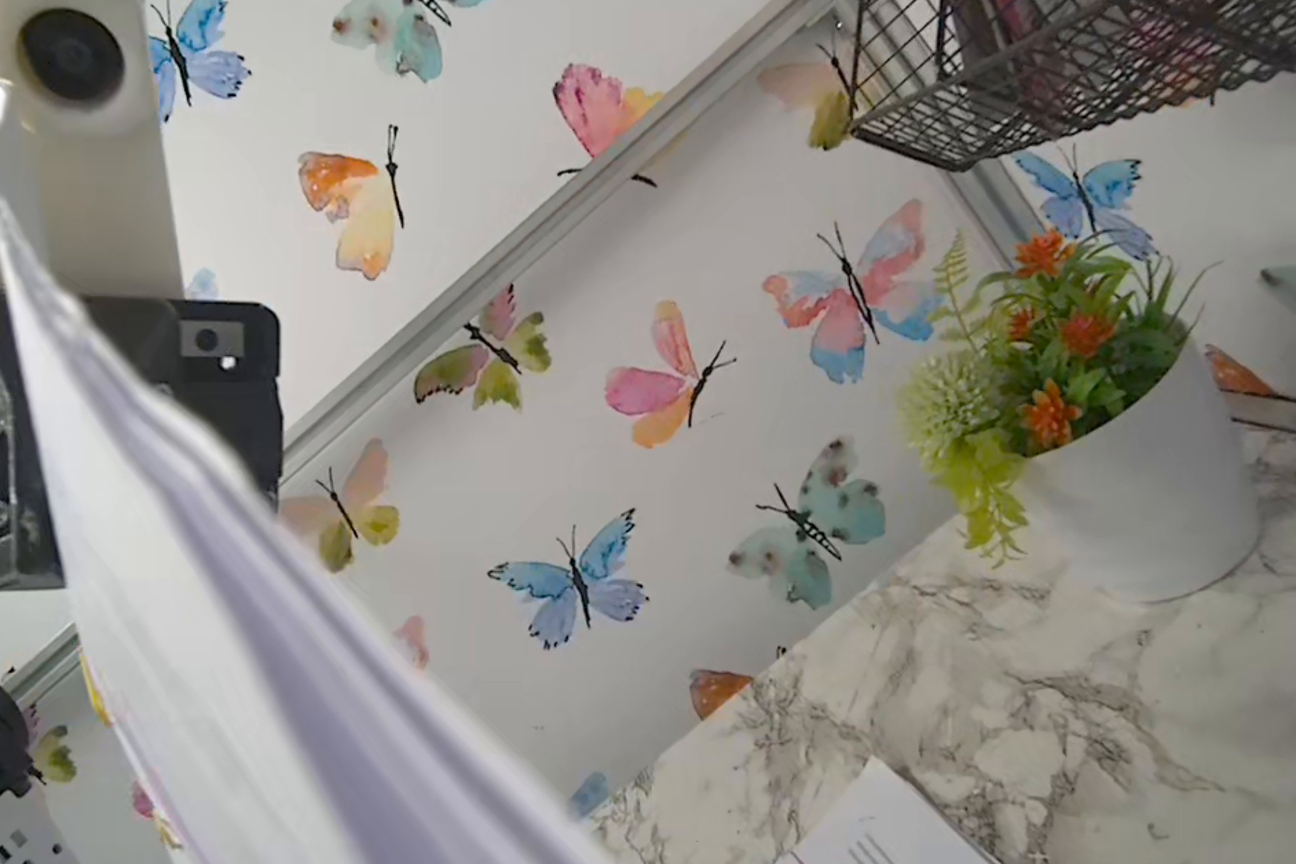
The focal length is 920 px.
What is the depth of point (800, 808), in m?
0.600
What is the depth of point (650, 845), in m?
0.684
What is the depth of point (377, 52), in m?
0.787
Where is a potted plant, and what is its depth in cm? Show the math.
Pixel: (1060, 421)
Opposite edges: (1014, 266), (1127, 597)
Size in pixels = sqrt((1127 - 1014)**2 + (597 - 266)**2) = 350 px
Physical size ~ 18.7 cm
Depth = focal length * physical size / size in pixels = 920 * 18.7 / 350 = 49.2 cm
